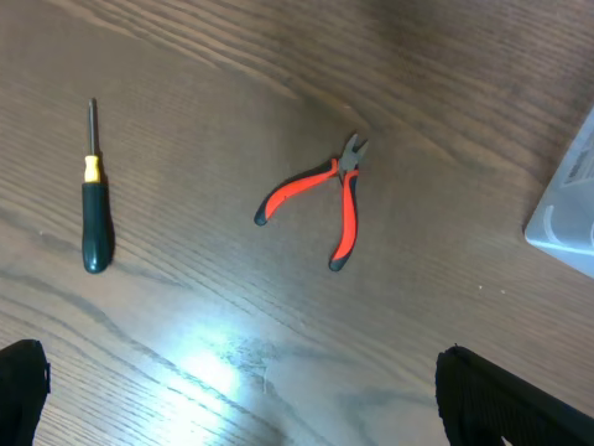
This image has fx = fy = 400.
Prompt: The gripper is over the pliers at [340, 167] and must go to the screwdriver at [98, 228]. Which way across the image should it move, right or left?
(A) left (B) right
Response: A

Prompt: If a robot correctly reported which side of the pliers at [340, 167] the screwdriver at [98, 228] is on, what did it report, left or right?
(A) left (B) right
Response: A

